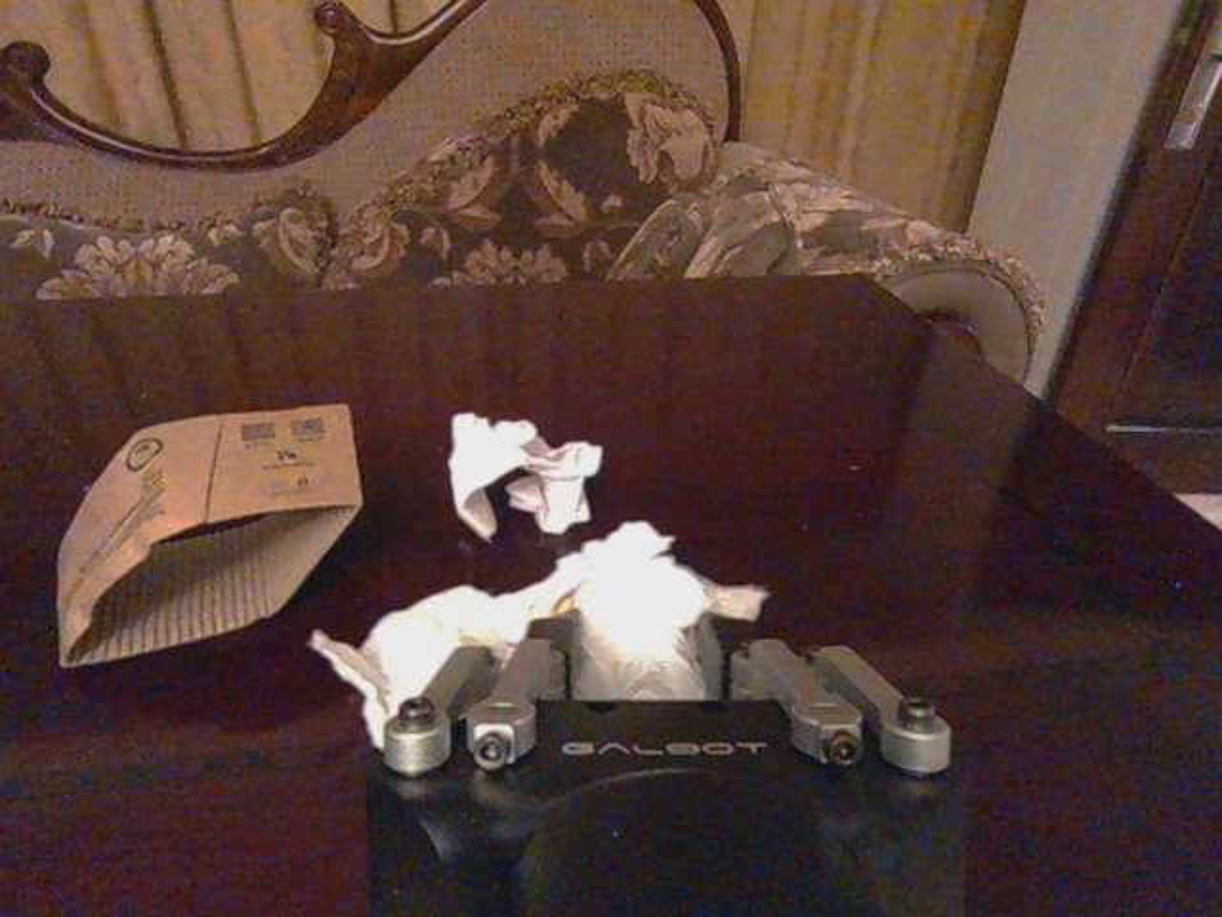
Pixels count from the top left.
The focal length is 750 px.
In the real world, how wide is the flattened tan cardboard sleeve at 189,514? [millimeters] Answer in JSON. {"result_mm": 71}
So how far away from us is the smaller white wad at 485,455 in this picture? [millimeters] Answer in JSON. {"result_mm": 273}
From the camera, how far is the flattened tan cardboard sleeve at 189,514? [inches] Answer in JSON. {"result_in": 8.2}
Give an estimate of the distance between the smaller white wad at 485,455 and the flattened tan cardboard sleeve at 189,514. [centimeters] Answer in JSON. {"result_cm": 9.9}
